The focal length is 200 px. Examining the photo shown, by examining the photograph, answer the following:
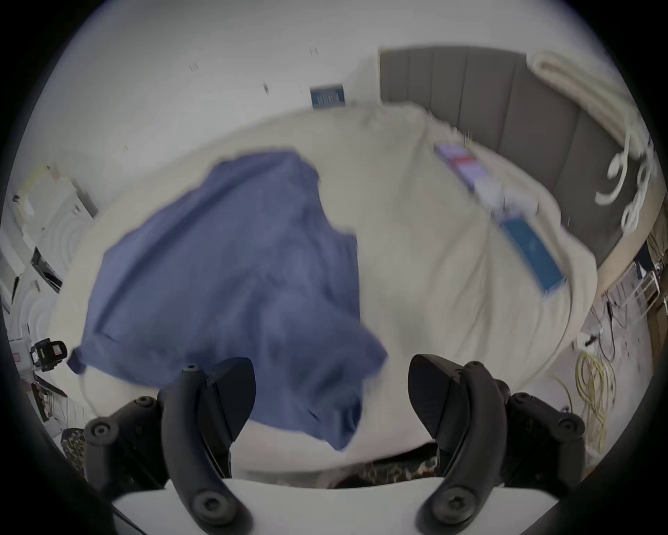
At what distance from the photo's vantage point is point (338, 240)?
23.6 centimetres

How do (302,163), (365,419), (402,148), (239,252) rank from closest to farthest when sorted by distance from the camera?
1. (365,419)
2. (239,252)
3. (302,163)
4. (402,148)

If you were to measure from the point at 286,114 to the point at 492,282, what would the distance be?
3.795 feet

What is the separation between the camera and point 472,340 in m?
0.157

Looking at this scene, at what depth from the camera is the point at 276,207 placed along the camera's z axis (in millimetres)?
275

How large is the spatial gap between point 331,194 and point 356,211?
5.8 cm

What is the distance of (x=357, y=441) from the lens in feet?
0.425

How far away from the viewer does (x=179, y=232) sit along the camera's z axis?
0.282 meters

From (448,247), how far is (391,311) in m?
0.114

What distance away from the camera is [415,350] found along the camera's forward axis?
163 mm

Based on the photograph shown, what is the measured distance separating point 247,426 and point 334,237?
23.1cm

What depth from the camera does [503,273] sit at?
0.186 meters

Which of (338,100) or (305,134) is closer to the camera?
(305,134)

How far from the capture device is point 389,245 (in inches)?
9.01

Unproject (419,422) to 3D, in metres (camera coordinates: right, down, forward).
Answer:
(0.076, 0.138, 0.131)

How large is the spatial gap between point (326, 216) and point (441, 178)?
225 millimetres

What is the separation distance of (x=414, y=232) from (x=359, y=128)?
0.419 metres

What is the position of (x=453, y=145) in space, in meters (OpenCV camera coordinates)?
(0.287, -0.294, 0.358)

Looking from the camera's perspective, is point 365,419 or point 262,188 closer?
point 365,419

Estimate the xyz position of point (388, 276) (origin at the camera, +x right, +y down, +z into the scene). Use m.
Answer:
(0.058, 0.009, 0.208)

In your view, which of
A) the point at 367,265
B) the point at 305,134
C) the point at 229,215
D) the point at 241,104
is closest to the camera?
the point at 367,265

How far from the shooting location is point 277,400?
0.148m
